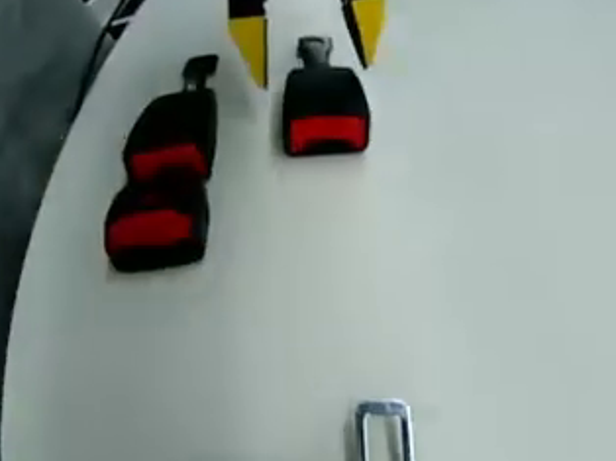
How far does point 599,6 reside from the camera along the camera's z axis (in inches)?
21.34

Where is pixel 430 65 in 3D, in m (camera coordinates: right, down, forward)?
(0.098, -0.144, 0.325)

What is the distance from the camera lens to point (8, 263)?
22.9 cm

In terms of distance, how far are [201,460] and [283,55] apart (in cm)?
30.3

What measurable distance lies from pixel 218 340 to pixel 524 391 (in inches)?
5.71

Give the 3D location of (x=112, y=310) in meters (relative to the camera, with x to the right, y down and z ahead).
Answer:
(-0.101, 0.037, 0.194)

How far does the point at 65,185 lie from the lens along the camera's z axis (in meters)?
0.251

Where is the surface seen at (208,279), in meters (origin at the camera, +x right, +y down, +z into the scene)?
(-0.050, 0.023, 0.202)

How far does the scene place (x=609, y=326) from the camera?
0.180m

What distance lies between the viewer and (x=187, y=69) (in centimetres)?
31.5

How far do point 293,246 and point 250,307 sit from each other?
0.040m

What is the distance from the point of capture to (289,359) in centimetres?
17.7

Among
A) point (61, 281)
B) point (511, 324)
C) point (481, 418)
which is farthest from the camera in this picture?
point (61, 281)

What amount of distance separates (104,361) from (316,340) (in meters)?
0.105

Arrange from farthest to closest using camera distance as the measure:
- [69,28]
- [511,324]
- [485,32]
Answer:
[485,32] → [69,28] → [511,324]

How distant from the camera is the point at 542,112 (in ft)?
0.961

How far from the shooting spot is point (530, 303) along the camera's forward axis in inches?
7.48

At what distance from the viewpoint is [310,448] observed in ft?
0.502

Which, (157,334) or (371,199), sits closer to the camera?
(157,334)

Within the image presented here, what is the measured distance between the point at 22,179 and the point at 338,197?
24.4 cm

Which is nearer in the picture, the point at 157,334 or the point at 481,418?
the point at 481,418

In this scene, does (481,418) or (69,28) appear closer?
(481,418)

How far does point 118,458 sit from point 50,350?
0.071m
